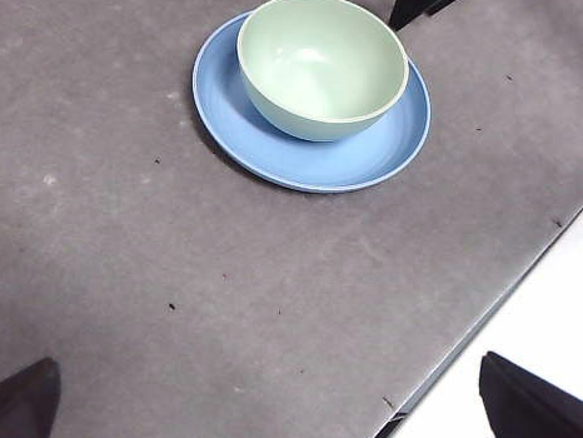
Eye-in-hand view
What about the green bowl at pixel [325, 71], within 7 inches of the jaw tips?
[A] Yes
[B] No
B
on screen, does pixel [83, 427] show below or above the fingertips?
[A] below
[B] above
A
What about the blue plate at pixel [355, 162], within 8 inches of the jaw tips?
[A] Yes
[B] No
B
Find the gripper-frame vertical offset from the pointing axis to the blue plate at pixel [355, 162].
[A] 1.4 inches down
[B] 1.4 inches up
A
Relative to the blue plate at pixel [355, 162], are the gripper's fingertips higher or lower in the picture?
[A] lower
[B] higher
A
